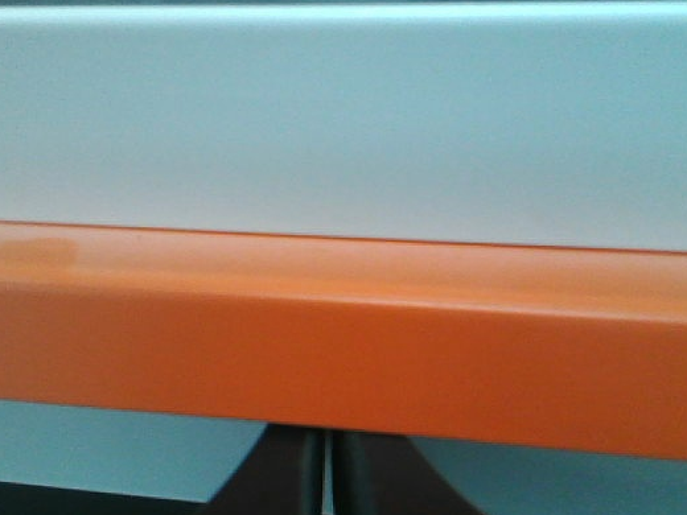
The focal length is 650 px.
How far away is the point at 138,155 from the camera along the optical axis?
0.115 metres

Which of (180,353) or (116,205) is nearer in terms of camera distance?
(180,353)

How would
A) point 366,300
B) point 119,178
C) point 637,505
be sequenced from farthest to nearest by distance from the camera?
point 637,505
point 119,178
point 366,300

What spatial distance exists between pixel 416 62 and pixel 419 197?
0.022 meters

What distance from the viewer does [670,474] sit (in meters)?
0.162

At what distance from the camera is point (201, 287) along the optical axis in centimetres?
9.2

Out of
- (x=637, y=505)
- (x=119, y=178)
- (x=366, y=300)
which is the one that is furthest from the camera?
(x=637, y=505)

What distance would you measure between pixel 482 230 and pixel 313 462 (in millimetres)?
48

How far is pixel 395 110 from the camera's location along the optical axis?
10.5 cm

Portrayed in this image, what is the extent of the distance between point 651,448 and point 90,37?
10.6cm

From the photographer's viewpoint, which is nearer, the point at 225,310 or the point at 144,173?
the point at 225,310

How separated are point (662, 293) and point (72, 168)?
0.095m

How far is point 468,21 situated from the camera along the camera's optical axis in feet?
0.321

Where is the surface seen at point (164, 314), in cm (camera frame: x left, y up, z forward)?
(2.5, -0.8, 9.2)

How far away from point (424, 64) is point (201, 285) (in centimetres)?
4.8

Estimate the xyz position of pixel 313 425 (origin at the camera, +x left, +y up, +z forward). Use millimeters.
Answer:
(4, -24, 94)

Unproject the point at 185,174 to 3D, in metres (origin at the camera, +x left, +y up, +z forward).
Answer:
(0.028, 0.015, 0.115)

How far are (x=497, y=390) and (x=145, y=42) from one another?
0.254 feet

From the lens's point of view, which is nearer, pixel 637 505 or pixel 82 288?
pixel 82 288

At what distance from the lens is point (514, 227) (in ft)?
0.363

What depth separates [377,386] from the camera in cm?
9.0

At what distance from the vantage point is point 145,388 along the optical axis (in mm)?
95

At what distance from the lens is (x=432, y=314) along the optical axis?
87 mm
